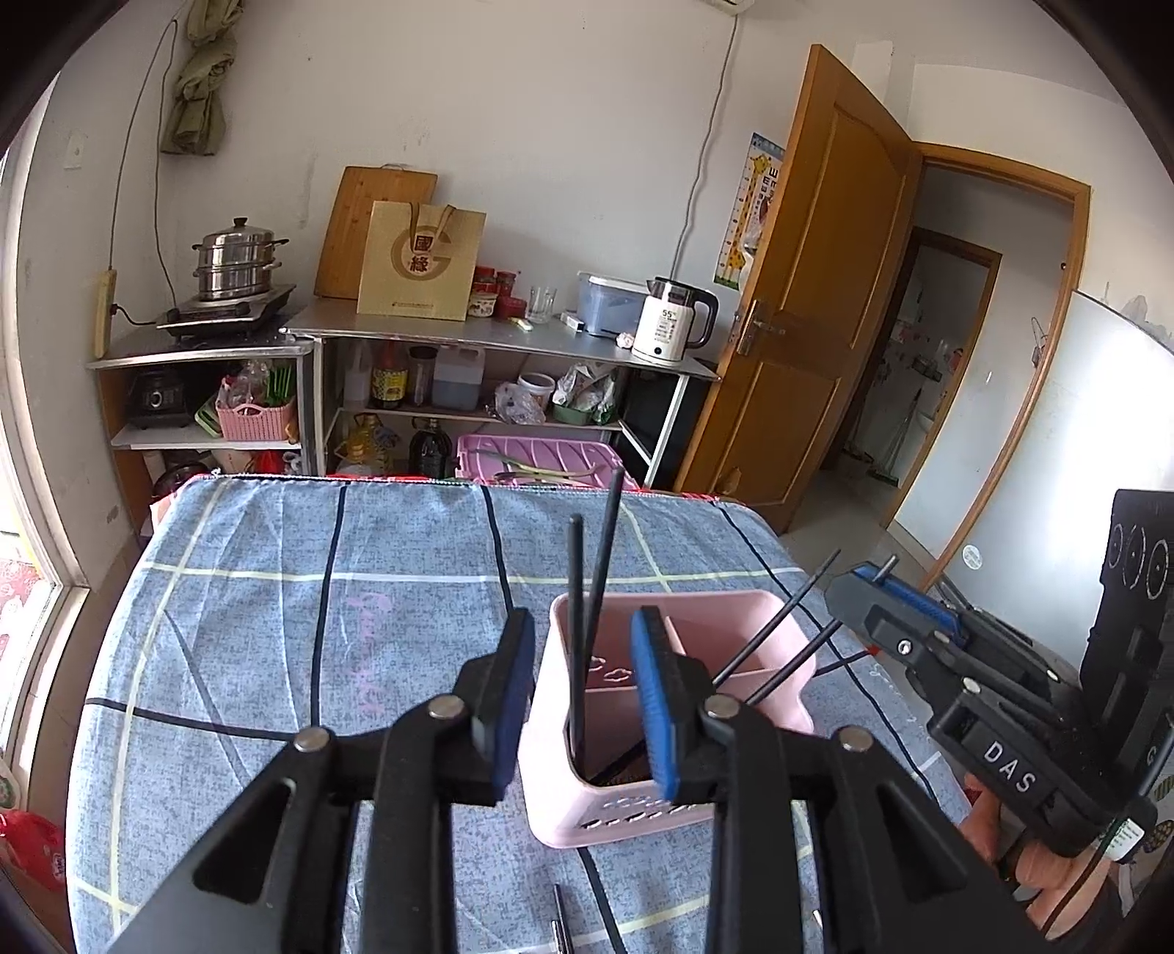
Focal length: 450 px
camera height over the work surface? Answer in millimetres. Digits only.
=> 295
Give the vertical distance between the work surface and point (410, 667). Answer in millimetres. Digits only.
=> 0
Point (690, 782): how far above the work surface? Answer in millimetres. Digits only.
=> 229
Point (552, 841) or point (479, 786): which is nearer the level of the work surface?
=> point (552, 841)
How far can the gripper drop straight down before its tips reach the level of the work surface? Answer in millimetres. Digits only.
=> 196
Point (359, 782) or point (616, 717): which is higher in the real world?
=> point (359, 782)
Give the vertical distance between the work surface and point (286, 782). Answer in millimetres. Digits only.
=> 217
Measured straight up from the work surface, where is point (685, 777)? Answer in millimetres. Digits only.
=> 229
